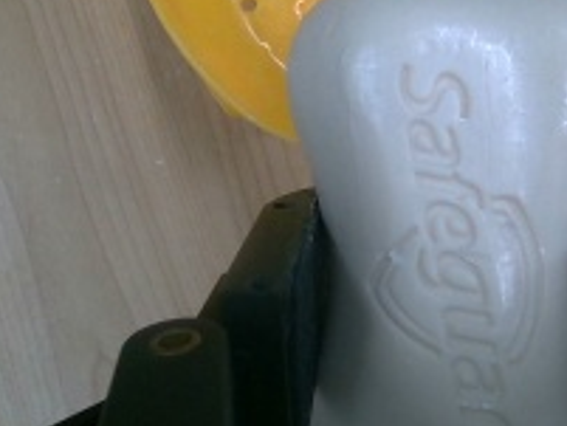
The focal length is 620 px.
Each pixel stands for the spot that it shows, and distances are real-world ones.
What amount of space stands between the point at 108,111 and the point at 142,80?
0.01 meters

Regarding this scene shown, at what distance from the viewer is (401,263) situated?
0.264ft

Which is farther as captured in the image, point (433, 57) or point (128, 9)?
point (128, 9)

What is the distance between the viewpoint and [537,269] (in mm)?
77

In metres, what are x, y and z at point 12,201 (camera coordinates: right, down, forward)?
(-0.077, -0.003, 0.196)

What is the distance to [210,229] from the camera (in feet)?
0.62

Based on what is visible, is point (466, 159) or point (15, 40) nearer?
point (466, 159)

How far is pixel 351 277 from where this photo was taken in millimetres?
85

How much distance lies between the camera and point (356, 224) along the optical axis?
0.276 ft

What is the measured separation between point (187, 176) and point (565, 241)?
0.13 m

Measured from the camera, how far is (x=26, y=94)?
0.652 feet

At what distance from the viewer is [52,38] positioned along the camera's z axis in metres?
0.20

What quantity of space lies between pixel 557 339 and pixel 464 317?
14 mm

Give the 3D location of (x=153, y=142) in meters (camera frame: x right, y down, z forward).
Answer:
(-0.037, -0.021, 0.193)

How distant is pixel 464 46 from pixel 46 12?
160 mm

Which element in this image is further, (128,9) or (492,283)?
(128,9)

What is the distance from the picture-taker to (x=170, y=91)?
0.19m

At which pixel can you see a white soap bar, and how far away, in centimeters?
(455,218), 7.9 centimeters
